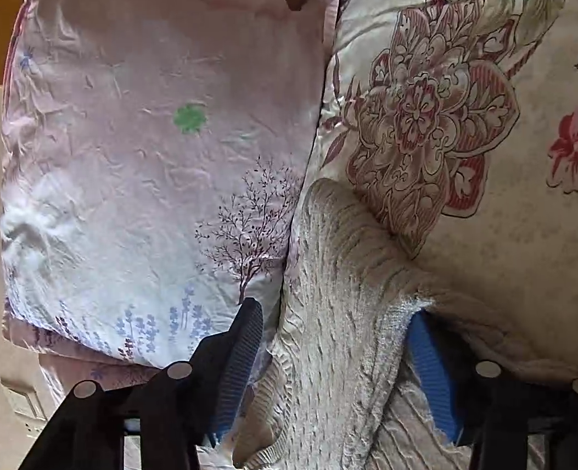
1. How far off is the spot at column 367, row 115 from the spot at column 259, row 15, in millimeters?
160
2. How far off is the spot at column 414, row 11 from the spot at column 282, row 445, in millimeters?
399
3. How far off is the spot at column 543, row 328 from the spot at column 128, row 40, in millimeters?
308
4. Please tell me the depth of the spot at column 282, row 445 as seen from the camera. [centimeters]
31.5
